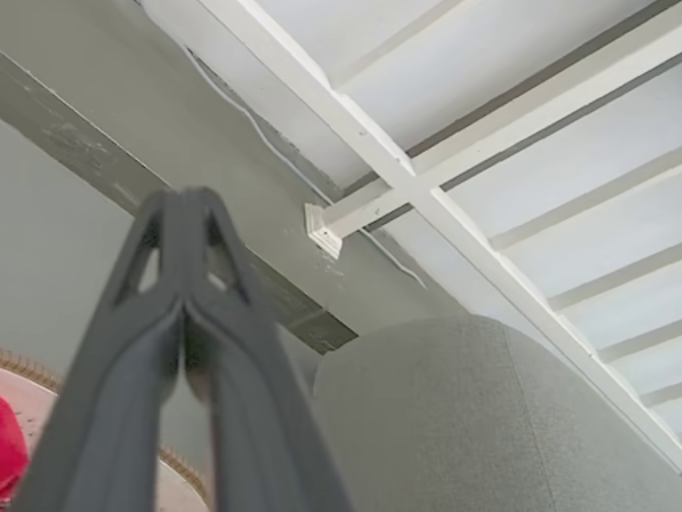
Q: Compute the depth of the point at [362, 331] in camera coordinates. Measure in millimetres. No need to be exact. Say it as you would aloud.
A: One thousand thirty-four millimetres.
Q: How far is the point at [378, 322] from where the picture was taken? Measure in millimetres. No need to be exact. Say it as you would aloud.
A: One thousand one hundred one millimetres.
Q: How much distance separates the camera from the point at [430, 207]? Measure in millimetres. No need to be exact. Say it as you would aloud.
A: One thousand twenty-three millimetres.
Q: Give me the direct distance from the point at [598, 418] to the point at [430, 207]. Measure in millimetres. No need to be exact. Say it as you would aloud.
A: Three hundred seventy-eight millimetres.
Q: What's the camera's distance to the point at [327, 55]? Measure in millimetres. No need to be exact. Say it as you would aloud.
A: One thousand one hundred seven millimetres.
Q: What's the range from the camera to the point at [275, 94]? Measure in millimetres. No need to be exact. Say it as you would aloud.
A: One thousand eighty-eight millimetres.
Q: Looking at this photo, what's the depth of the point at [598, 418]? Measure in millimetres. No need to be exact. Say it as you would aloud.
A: Seven hundred forty-six millimetres.
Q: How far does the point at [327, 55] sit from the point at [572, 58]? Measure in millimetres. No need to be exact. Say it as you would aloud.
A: Three hundred ninety-four millimetres.
